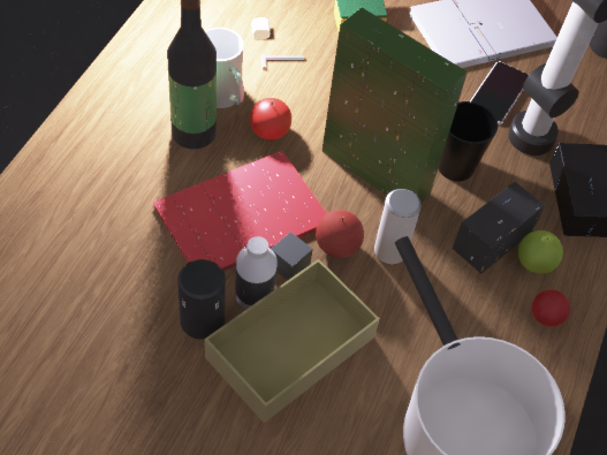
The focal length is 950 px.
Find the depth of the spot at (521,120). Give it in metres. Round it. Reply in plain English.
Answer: Estimated at 1.7 m.
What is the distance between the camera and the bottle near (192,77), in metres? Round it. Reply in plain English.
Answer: 1.5 m, roughly.
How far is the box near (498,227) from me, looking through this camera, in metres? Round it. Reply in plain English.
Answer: Maybe 1.5 m.
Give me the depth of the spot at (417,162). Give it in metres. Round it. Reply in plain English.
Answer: Somewhere near 1.5 m.
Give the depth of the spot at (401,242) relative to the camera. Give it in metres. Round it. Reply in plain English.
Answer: Close to 1.4 m.
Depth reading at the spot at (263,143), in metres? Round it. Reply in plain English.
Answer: Around 1.6 m.
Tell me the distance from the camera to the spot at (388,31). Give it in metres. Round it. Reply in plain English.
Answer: Roughly 1.4 m.
